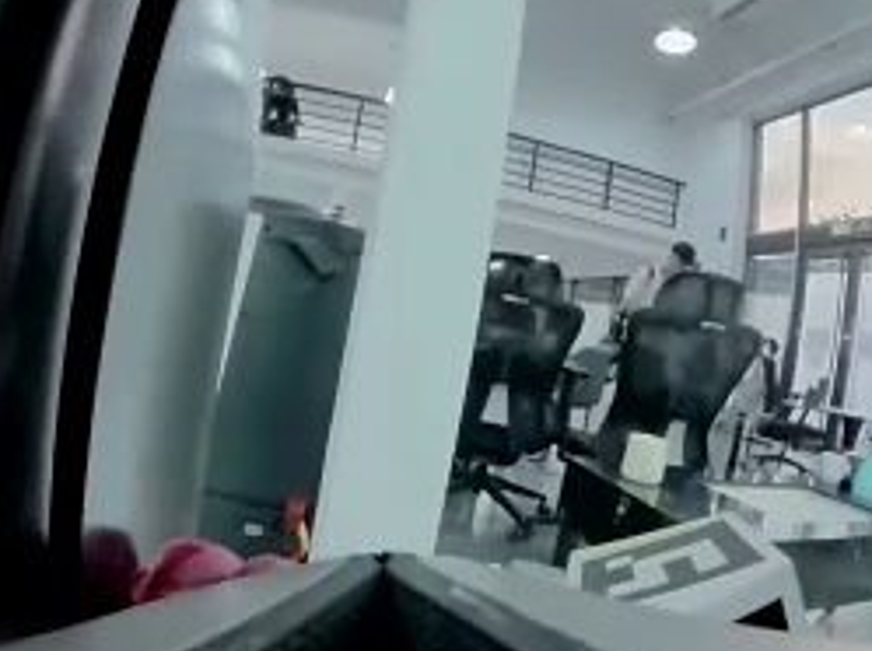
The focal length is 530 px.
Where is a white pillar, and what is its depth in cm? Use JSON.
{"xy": [411, 341], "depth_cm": 94.4}
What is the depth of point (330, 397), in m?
1.35
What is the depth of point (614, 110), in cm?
699.1
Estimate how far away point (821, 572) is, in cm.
71.9
